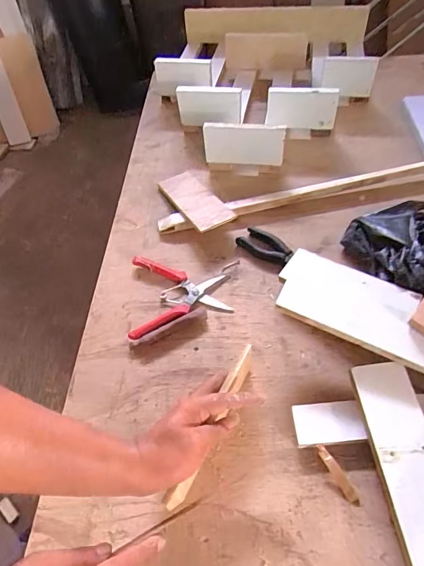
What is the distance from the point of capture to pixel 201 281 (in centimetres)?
62.0

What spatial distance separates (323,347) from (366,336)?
0.083 meters

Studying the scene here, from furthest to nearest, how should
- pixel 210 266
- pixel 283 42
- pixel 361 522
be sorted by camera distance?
pixel 283 42, pixel 210 266, pixel 361 522

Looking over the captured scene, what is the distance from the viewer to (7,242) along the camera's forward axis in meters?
1.654

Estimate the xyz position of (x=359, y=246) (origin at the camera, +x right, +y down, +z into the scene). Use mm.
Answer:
(232, -57, 609)

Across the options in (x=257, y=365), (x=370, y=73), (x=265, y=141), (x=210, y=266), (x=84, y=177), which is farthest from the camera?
(x=84, y=177)

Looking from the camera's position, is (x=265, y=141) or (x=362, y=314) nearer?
(x=362, y=314)

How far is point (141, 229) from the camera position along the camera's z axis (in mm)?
704

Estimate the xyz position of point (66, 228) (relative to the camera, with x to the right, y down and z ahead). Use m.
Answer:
(-0.646, -0.240, 1.713)

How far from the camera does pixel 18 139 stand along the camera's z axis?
1955 mm

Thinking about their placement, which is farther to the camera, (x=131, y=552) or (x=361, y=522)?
(x=361, y=522)

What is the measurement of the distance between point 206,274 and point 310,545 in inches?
15.14

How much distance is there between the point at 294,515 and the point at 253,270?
1.134 ft

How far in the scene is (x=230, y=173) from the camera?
0.768 m

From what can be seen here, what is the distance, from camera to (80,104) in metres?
2.059

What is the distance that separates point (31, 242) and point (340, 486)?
1.586 meters

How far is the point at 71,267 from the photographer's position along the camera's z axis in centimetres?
158.5

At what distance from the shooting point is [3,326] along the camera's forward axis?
1.385 metres

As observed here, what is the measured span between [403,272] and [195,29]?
932 millimetres

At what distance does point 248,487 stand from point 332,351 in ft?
0.695

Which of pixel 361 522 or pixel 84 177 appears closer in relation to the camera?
pixel 361 522

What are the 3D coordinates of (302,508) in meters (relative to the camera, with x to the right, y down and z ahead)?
(0.101, 0.252, 0.433)

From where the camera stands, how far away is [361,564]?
1.312 feet
